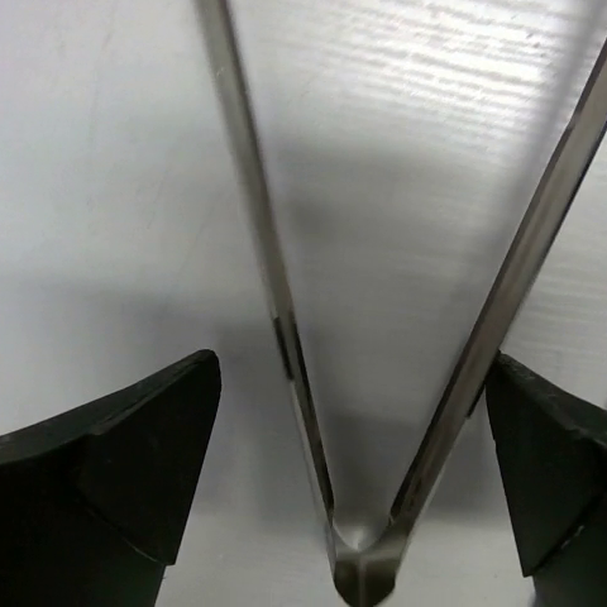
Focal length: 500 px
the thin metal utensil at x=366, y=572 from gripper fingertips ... 8cm.
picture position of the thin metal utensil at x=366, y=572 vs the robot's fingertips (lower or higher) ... Lower.
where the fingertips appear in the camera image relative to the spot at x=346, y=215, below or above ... Below.
